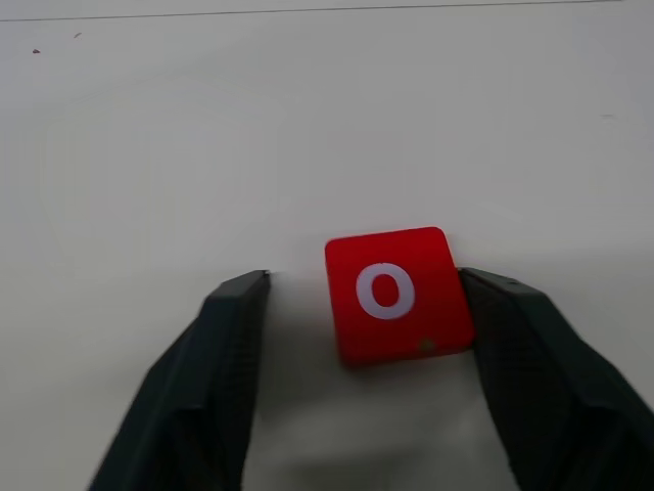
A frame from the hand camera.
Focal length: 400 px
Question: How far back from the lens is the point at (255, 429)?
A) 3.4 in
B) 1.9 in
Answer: A

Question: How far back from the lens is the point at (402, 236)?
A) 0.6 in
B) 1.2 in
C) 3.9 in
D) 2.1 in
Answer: C

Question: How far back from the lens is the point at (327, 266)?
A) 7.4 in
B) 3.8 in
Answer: B

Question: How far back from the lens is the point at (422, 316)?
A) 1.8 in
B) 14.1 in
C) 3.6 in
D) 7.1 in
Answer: C

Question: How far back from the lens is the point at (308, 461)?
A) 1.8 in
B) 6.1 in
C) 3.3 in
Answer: C

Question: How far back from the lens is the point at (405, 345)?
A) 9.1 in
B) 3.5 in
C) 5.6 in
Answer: B

